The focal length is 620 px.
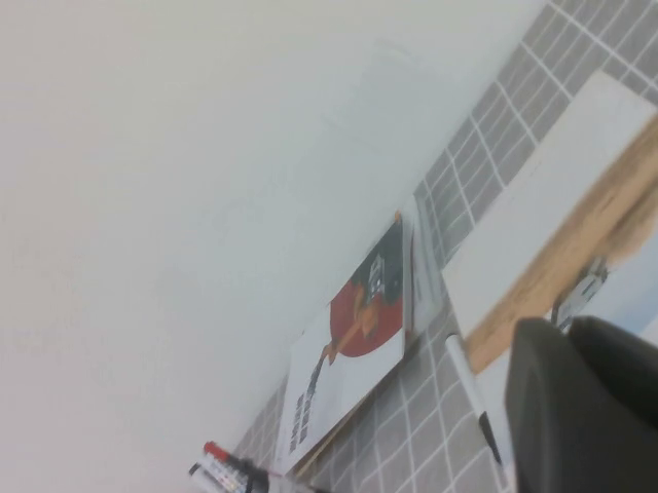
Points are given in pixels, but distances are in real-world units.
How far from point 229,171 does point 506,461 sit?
51.4cm

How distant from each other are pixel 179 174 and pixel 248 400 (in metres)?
0.399

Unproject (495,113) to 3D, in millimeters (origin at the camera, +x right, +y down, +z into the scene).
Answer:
(191, -153, 683)

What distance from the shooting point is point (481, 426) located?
0.445 metres

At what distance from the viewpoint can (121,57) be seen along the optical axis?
0.715 meters

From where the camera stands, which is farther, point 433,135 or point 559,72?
point 433,135

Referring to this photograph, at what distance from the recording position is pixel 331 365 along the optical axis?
725mm

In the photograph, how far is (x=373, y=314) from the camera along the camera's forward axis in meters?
0.671

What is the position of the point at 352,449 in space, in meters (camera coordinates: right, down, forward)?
(0.033, 0.206, 0.654)

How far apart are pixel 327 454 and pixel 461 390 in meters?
0.262

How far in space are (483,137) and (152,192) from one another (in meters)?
0.412

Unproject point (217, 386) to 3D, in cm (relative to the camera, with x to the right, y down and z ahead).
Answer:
(-16.2, 21.0, 97.4)

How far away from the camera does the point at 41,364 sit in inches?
36.59

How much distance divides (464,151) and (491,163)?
0.087 meters

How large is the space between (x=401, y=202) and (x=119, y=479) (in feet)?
2.239

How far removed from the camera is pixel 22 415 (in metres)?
0.978

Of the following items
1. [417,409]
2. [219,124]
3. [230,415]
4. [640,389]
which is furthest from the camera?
[230,415]

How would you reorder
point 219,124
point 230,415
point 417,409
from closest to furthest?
point 417,409
point 219,124
point 230,415

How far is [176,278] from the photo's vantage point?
0.861 meters

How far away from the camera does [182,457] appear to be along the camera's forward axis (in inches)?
41.35

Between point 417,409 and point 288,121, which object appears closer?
point 417,409

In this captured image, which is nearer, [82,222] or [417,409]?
[417,409]

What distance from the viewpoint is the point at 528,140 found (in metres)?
0.583
